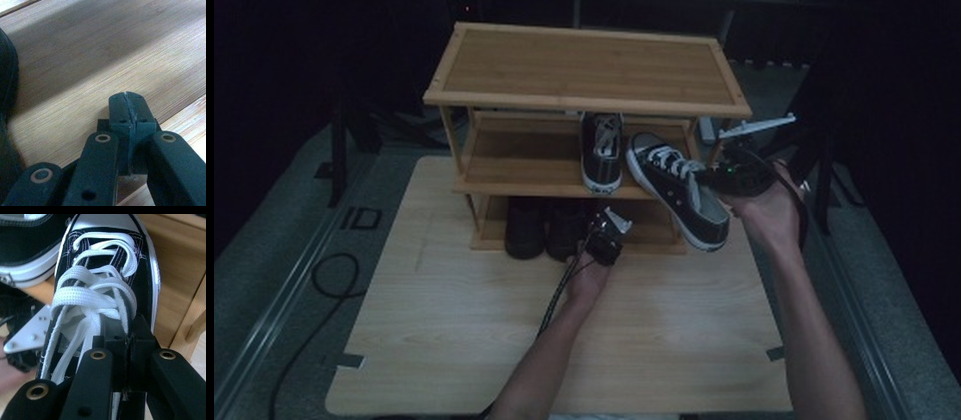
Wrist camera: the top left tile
Which one is closer up, the wooden shelf at (105, 52) or the surface at (186, 157)?
The surface at (186, 157)
How far back from the lens is the surface at (129, 171)?
8.0 cm
How far does the surface at (43, 145) lie from the point of view of this shot?
11.4 cm
Based on this photo, what's the distance between the wooden shelf at (105, 52) and the surface at (21, 14)?
11.1 cm
Which is nearest the camera out of the surface at (144, 12) and the surface at (97, 178)?
The surface at (97, 178)
